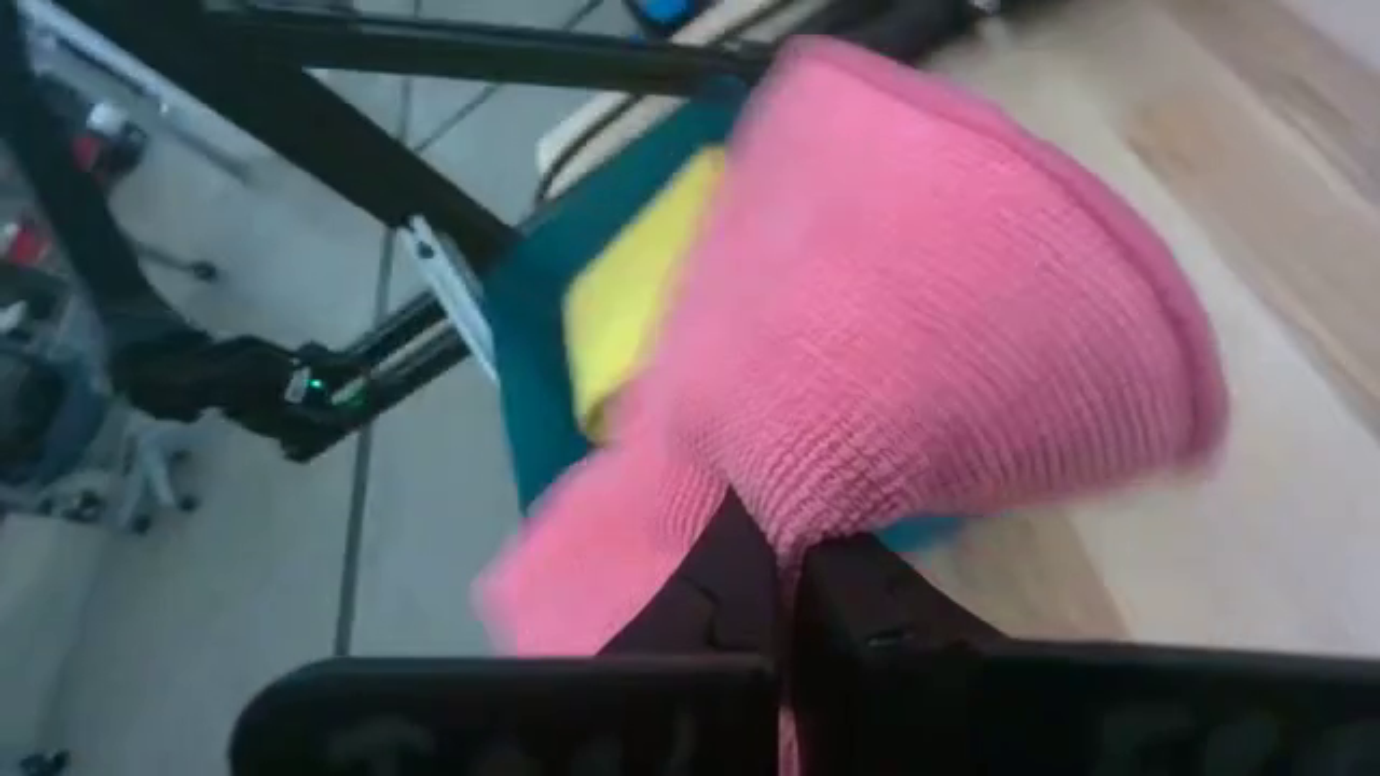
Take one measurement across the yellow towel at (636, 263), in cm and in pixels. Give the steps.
True size ≈ 14.3 cm
Edge pixels: (573, 389), (688, 160)
Size in the image = √((688 - 573)² + (389 - 160)²) = 256 px
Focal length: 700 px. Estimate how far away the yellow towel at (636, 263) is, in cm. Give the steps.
Depth = focal length · true size / size in the image = 700 · 14.3 / 256 = 39.1 cm
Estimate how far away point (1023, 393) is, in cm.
9.4
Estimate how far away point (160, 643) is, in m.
2.39
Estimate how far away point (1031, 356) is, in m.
0.09
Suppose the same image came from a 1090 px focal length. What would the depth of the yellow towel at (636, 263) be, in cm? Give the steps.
Depth = focal length · true size / size in the image = 1090 · 14.3 / 256 = 60.9 cm
